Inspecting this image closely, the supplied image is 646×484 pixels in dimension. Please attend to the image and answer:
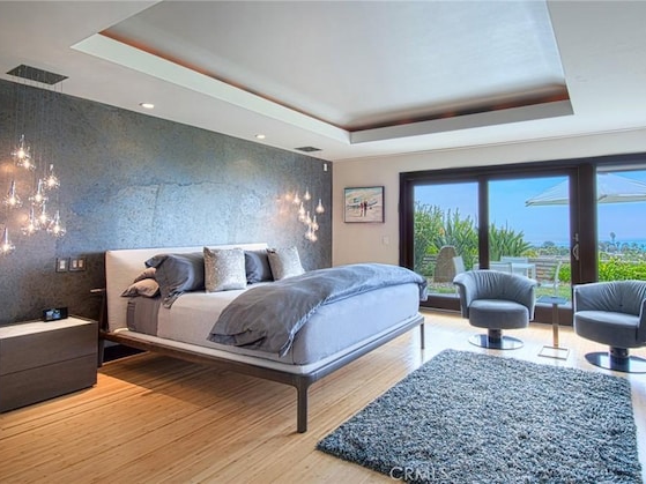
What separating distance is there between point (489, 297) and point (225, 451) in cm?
344

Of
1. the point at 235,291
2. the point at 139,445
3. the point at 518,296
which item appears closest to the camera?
the point at 139,445

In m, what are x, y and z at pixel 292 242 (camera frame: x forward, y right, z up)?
(6.33, -0.47, 0.00)

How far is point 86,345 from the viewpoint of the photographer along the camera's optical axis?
332cm

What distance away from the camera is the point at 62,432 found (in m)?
2.65

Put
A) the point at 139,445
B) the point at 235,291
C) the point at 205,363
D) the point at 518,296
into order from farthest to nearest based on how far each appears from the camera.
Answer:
the point at 518,296 > the point at 235,291 > the point at 205,363 > the point at 139,445

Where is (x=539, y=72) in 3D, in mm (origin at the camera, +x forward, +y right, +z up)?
(3668, 2032, 1596)

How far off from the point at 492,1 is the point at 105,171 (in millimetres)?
3642

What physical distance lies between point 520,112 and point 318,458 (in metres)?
4.10

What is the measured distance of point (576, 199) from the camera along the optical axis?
5169mm

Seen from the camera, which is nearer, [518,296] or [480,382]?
[480,382]

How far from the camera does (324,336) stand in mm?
2840

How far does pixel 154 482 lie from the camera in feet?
6.88

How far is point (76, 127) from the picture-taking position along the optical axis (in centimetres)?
379

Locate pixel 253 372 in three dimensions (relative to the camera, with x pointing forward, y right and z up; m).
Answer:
(2.83, -0.48, -0.92)

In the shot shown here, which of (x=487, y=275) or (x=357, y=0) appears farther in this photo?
(x=487, y=275)

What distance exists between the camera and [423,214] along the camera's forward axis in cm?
649

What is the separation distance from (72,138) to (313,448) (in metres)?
3.42

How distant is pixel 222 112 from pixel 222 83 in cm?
42

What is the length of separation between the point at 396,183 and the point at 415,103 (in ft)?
6.67

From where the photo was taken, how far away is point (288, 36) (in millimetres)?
3073

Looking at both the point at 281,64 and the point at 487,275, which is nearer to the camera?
the point at 281,64

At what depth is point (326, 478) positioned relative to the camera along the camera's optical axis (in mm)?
2093
